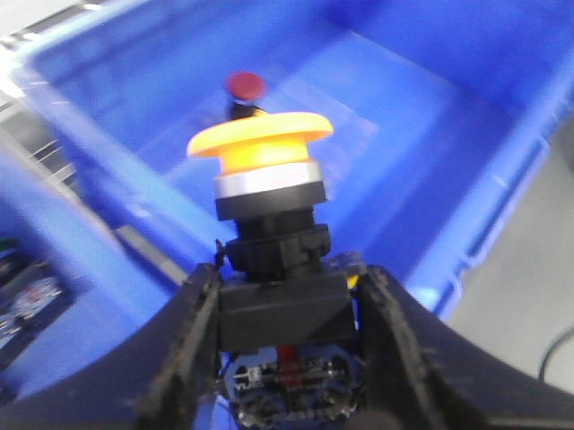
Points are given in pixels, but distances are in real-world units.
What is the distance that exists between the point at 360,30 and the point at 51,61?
0.421 metres

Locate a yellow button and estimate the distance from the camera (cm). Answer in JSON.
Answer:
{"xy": [259, 148], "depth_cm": 10.9}

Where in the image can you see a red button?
(243, 85)

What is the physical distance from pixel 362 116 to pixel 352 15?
0.164 metres

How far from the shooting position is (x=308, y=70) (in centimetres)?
57.3

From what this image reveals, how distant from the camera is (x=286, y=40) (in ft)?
1.901

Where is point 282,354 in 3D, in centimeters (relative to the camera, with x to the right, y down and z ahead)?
(-0.1, 3.8, 10.6)

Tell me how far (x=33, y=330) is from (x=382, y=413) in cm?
36.1

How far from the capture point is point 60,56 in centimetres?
31.1

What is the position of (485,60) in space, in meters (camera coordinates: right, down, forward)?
(0.234, -0.160, 0.526)

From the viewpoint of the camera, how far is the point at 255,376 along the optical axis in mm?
107

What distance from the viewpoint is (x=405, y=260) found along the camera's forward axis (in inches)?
16.32

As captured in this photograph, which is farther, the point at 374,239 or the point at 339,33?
the point at 339,33

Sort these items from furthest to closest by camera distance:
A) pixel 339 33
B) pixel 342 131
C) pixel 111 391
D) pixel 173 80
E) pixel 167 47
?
pixel 339 33 > pixel 342 131 > pixel 173 80 > pixel 167 47 > pixel 111 391

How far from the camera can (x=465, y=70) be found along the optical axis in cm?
55.0

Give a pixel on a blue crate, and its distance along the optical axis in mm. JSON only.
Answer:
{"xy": [430, 133], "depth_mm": 515}

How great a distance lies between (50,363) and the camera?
0.346 m

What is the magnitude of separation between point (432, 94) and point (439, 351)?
528 mm

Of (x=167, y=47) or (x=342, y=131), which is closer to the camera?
(x=167, y=47)

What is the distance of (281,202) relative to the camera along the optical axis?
0.347 ft
